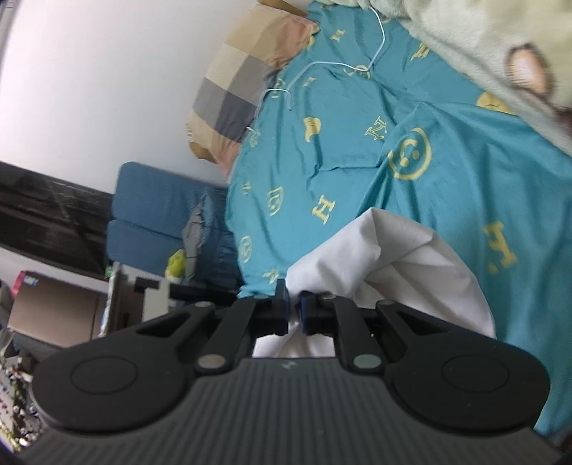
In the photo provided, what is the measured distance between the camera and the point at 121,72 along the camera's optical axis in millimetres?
1006

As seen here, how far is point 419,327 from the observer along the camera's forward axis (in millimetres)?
77

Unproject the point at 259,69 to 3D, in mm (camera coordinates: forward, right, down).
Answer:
(947, -128, -622)

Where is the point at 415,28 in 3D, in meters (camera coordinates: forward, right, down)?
(0.287, 0.188, -0.294)

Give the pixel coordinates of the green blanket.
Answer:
(501, 47)

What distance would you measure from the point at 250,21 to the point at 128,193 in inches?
45.80

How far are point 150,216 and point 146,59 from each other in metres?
0.925

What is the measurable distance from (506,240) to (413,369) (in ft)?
0.763

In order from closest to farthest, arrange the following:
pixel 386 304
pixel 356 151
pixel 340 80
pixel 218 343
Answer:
1. pixel 218 343
2. pixel 386 304
3. pixel 356 151
4. pixel 340 80

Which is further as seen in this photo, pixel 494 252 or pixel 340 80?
pixel 340 80

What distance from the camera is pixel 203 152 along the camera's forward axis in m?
1.295

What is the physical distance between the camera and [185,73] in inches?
44.26

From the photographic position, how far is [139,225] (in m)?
1.471

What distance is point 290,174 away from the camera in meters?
0.661

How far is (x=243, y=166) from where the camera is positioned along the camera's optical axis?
99.0cm

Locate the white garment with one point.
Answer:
(404, 258)

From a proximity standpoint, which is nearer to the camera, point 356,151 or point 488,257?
point 488,257

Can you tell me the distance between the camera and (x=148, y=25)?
2.948 feet

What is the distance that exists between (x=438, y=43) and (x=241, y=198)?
788mm
